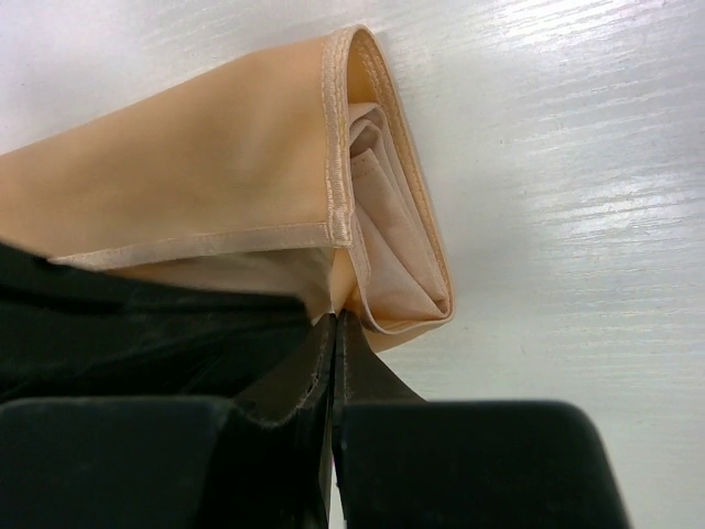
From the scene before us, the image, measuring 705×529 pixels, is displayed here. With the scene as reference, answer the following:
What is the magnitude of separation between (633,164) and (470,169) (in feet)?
0.16

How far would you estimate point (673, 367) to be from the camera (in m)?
0.16

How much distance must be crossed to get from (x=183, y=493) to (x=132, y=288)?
105mm

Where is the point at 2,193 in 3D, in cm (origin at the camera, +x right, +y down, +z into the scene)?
(-14.2, -3.0, 17.4)

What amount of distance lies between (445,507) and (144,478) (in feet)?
0.07

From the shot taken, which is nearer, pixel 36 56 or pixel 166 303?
pixel 166 303

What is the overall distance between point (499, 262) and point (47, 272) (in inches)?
5.48

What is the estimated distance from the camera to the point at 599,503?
2.9 cm

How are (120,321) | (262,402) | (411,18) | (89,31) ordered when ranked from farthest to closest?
(89,31)
(411,18)
(120,321)
(262,402)

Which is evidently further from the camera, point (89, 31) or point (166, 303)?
point (89, 31)

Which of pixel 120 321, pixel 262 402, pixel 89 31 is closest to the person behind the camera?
pixel 262 402

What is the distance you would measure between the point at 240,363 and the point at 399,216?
7.0cm

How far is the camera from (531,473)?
30 mm

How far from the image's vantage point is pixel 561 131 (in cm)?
13.6

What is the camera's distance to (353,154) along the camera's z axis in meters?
0.14

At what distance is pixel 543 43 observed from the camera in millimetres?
129

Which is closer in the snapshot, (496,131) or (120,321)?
(120,321)

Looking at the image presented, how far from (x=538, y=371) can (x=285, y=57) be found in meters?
0.14

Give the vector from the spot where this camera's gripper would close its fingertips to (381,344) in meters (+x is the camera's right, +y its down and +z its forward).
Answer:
(0.016, 0.011, 0.021)

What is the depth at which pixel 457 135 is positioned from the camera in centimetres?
14.4

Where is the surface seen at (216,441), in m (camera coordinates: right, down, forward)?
(-0.010, 0.013, 0.032)

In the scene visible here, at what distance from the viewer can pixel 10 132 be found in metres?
0.19

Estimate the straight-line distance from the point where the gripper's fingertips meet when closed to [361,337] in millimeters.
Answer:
31

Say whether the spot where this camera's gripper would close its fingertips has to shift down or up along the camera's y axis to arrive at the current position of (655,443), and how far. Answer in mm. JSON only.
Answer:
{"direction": "down", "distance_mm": 50}

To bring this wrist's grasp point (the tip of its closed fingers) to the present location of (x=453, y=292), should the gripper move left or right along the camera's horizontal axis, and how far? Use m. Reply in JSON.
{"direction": "right", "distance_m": 0.042}

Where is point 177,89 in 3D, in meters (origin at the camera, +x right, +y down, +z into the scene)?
(-0.059, -0.059, 0.144)

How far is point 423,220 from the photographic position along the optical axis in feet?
0.50
